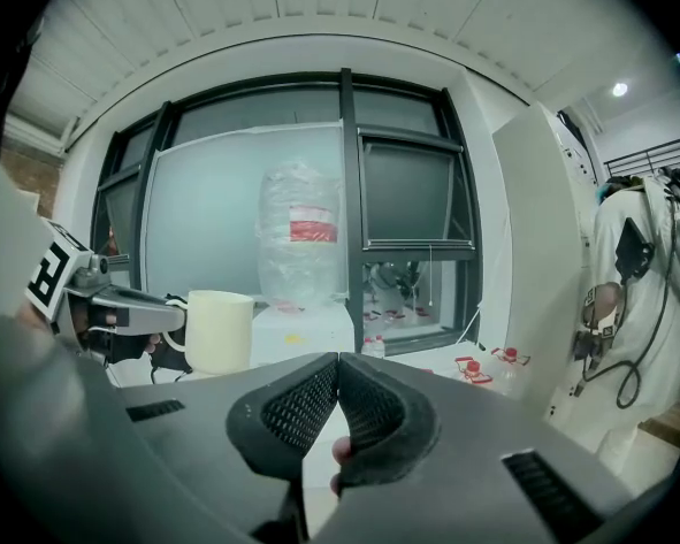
Q1. Would you say the bottle at 304,250 is behind the cup at 218,331, depth-wise, from the camera's view?
[1] Yes
[2] No
A1. [1]

Q2. How far back from the lens is point 374,145?
[1] 52.4 cm
[2] 104.2 cm
A2. [2]

Q3. What is the Euclidean distance between the cup at 218,331 and the bottle at 304,250?
[1] 31.4 cm
[2] 68.7 cm
A3. [1]

Q4. What is the depth value of point 455,222?
[1] 409.6 cm
[2] 226.3 cm
[3] 125.1 cm
A4. [3]

Q5. How far into the scene is point 412,275, counting from the camera?
[1] 69.5 cm
[2] 32.5 cm
[3] 148.8 cm
[4] 318.5 cm
A5. [3]

Q6. Which would the camera see as farther away: point 290,351 or point 209,268?
[1] point 290,351
[2] point 209,268
A6. [2]

Q7. What's the spatial distance between point 290,351 and point 209,268?
[1] 47.2 cm
[2] 216.8 cm
[3] 464.6 cm
[4] 101.1 cm
A7. [4]

Q8. Depth of point 405,161 from the viewer?
[1] 71.2 cm
[2] 114.8 cm
A8. [2]

